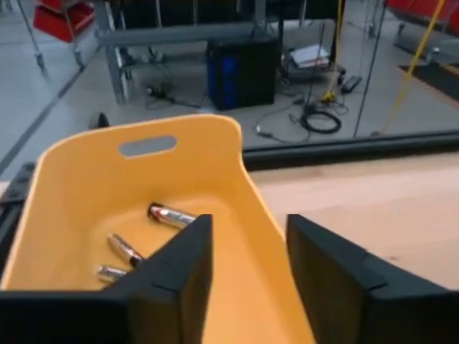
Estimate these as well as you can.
remaining stroke from fingertips to the yellow bin at [75, 205] = 110 millimetres.
the yellow bin at [75, 205] horizontal side vs hand = Left.
